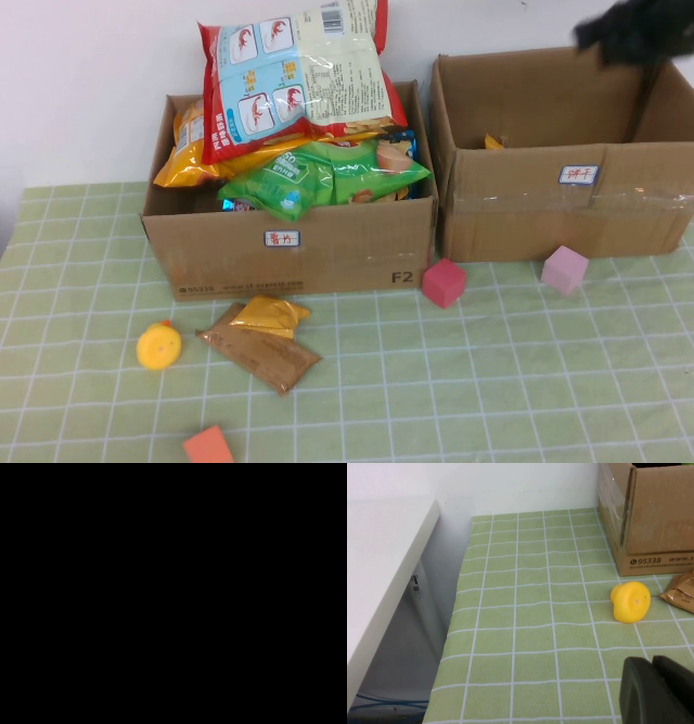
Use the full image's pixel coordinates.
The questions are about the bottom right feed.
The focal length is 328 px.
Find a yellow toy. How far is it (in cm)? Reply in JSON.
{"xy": [630, 602], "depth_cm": 41.4}
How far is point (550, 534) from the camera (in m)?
0.623
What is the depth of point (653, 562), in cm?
48.5
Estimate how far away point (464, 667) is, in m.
0.393
